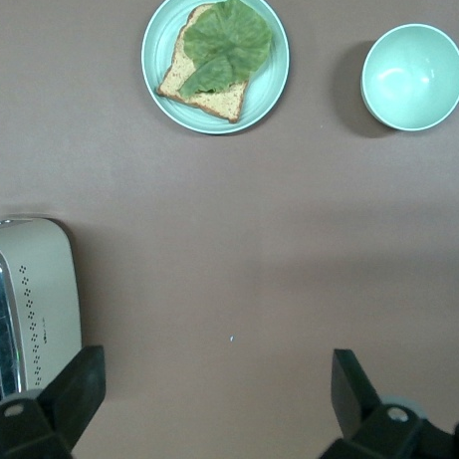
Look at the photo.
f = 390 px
fingertip advance needed to reach the light blue plate at column 267, row 83: 38.7 centimetres
TCP lateral offset to the light blue plate at column 267, row 83: Right by 4.3 centimetres
the light blue plate at column 267, row 83 vertical alignment error from the tool axis, hand camera: Up by 22.4 centimetres
